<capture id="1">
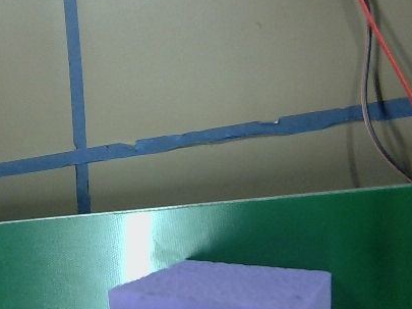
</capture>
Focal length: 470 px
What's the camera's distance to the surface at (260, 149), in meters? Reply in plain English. The camera is 0.265 m from the surface at (260, 149).
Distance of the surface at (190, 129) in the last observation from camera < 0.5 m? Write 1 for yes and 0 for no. 1
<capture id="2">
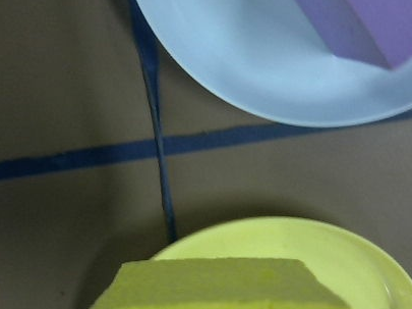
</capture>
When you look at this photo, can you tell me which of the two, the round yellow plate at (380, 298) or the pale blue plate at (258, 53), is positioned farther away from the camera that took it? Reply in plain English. It's the round yellow plate.
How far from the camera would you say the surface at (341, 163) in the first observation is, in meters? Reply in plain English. The depth is 0.249 m.
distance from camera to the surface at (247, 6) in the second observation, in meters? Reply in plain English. Estimated at 0.223 m.
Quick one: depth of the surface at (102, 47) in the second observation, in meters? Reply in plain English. Roughly 0.224 m.
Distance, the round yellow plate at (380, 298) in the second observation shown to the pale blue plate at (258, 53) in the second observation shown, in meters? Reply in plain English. It's about 0.155 m.
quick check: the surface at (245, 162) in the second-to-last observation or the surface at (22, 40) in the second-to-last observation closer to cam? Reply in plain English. It's the surface at (245, 162) in the second-to-last observation.
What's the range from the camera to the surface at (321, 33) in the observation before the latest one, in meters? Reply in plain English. Depth: 0.259 m.
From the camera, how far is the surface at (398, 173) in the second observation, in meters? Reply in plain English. 0.253 m from the camera.
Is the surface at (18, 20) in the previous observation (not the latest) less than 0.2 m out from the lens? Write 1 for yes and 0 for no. 0
